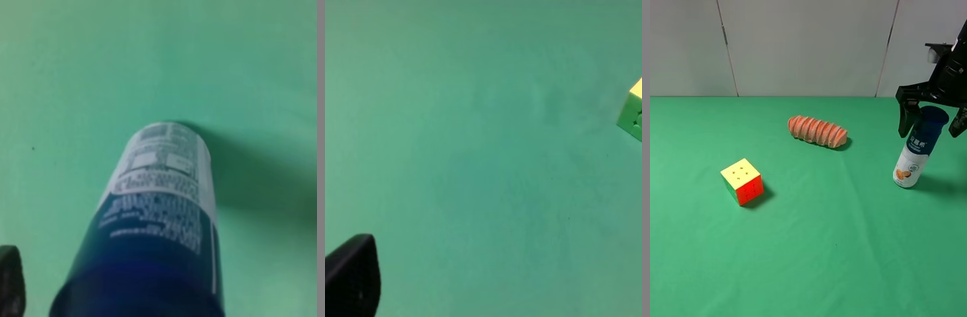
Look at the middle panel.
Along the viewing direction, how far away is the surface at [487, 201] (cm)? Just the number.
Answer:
39.9
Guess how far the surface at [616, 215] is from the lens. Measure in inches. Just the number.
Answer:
14.9
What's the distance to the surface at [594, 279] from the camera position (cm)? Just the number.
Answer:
35.2
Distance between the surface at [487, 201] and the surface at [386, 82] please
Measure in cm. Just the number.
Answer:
20.1
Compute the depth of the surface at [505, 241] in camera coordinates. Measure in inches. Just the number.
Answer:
14.9
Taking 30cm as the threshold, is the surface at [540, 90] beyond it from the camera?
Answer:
yes
